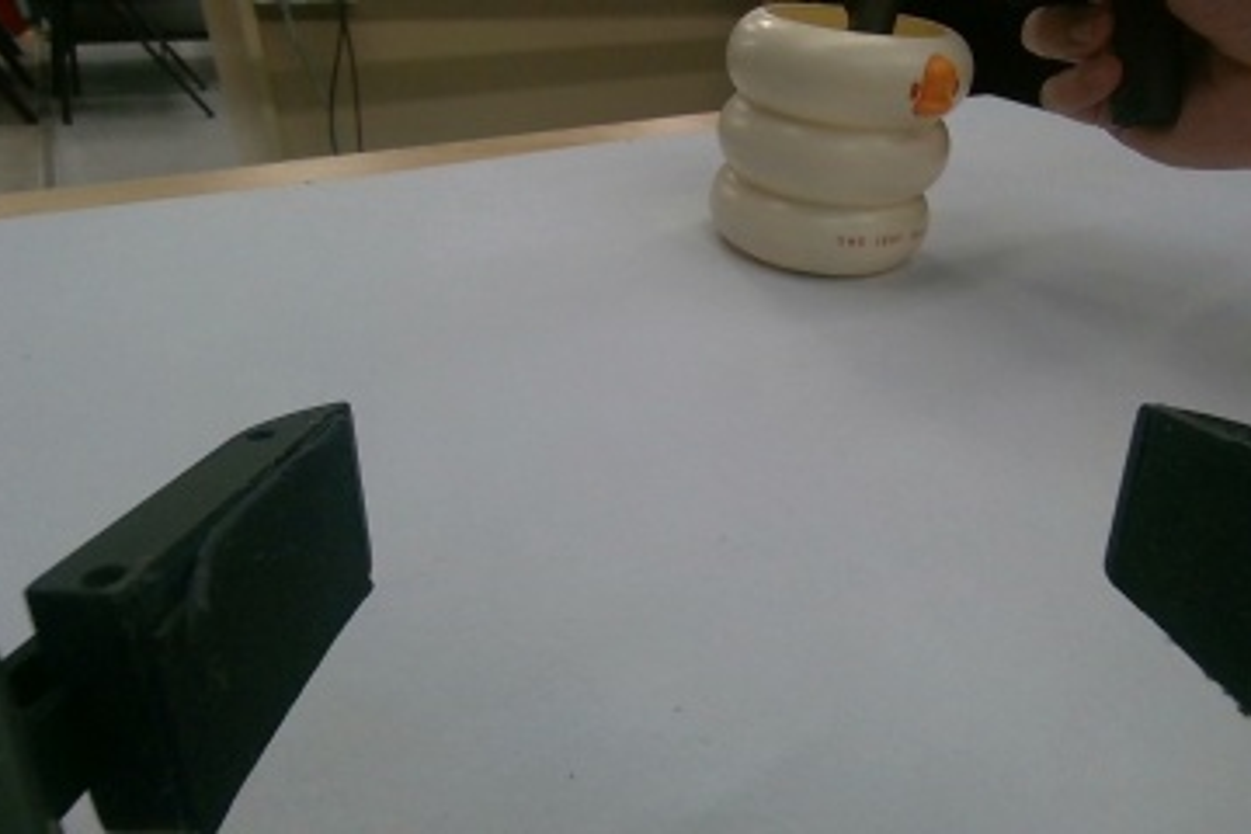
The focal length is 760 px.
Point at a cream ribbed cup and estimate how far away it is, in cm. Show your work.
Position in the image: (832, 165)
Edge pixels: (719, 124), (945, 159)
Size in the image = sqrt((945 - 719)^2 + (159 - 124)^2) = 229 px
True size ≈ 9.7 cm
Depth = focal length * true size / size in the image = 760 * 9.7 / 229 = 32.2 cm
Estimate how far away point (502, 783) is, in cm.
14.2
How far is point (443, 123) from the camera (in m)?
1.493
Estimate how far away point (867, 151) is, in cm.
29.9
